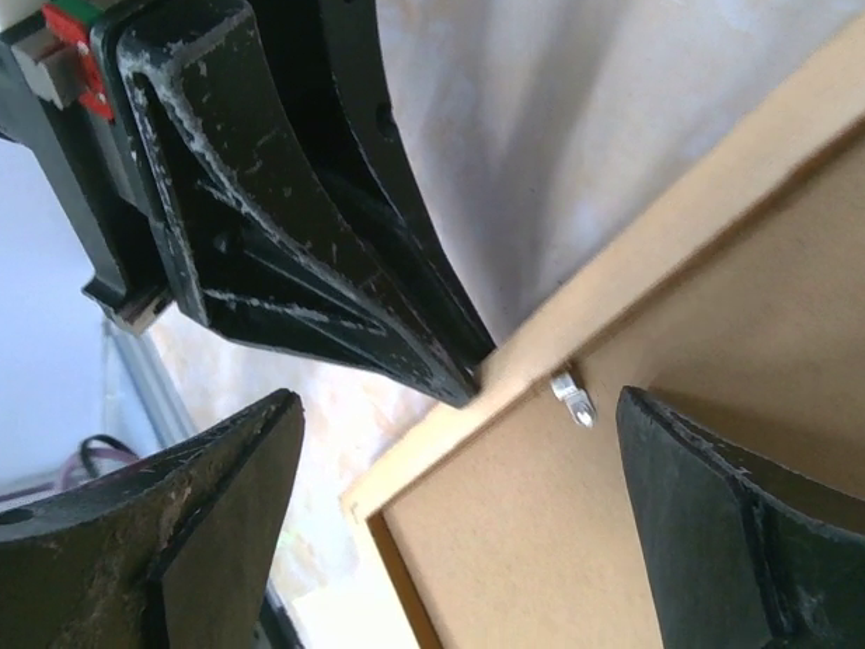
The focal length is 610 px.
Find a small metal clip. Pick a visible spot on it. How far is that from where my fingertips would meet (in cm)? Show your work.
Where the fingertips would meet: at (459, 400), depth ≈ 14.9 cm
Small metal clip: at (564, 386), depth ≈ 16.3 cm
Ahead = object depth - fingertip depth = 16.3 - 14.9 = 1.4 cm
Right of the fingertips ≈ 2.8 cm
Down from the fingertips ≈ -0.2 cm
Distance = √(ahead² + right² + down²) = √(1.4² + 2.8² + (-0.2)²) = 3.1 cm
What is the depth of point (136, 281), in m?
0.155
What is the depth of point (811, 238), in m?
0.118
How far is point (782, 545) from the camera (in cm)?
7.2
